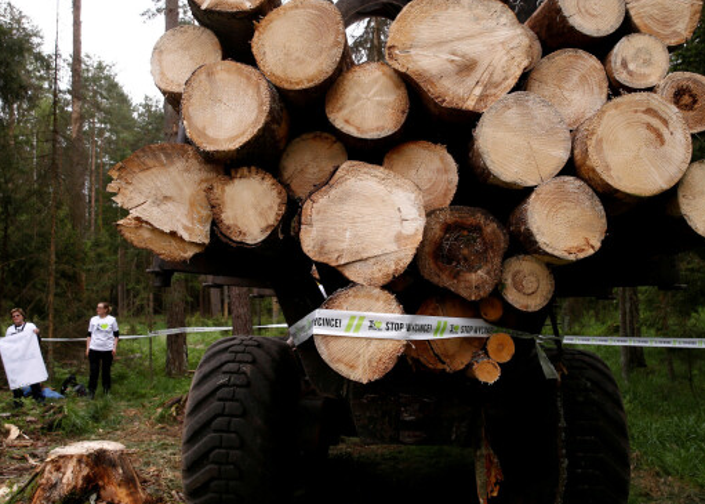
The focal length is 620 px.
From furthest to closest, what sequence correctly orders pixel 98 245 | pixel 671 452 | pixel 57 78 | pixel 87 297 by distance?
1. pixel 98 245
2. pixel 87 297
3. pixel 57 78
4. pixel 671 452

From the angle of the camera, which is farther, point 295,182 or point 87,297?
point 87,297

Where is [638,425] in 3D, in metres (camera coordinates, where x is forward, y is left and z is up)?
(6.51, -3.02, -1.84)

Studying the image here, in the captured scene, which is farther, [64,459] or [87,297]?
[87,297]

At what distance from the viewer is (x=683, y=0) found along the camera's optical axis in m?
3.12

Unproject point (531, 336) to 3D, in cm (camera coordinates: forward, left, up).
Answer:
(301, -88, -41)

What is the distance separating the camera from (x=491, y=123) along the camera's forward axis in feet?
8.71

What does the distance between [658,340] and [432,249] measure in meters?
2.42

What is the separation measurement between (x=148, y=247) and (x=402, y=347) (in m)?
1.25

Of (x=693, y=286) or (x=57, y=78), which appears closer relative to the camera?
(x=693, y=286)

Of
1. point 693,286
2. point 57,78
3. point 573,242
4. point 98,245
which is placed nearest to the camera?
point 573,242

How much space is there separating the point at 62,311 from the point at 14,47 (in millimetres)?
5655

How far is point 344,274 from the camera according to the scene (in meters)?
2.60

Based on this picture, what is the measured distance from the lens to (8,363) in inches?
328

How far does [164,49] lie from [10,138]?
13.0 metres

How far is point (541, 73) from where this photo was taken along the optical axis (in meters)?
3.04

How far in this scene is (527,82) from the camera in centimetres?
307

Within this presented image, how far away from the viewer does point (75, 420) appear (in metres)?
7.09

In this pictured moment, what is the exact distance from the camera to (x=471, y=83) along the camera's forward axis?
2761 millimetres

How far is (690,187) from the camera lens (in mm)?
2715

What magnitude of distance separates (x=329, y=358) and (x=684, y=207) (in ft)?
5.54

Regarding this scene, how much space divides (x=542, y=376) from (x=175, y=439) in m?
4.47

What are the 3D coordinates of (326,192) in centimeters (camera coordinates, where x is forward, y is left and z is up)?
(265, 11, 26)
